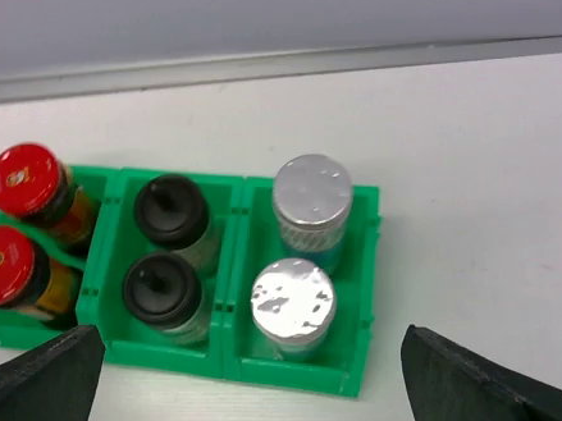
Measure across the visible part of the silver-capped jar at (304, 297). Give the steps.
Real size ~ 5.1 cm
Opposite edges: (263, 331), (328, 278)
Apparent size = sqrt((328 - 263)**2 + (331 - 278)**2) = 84 px
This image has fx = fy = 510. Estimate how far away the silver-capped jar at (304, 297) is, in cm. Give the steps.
Distance from the camera = focal length * real size / apparent size = 510 * 5.1 / 84 = 31.0 cm
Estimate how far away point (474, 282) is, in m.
0.408
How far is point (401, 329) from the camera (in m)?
0.406
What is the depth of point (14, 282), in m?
0.287
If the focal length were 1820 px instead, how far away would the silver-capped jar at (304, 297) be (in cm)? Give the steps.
Distance from the camera = focal length * real size / apparent size = 1820 * 5.1 / 84 = 110.5 cm
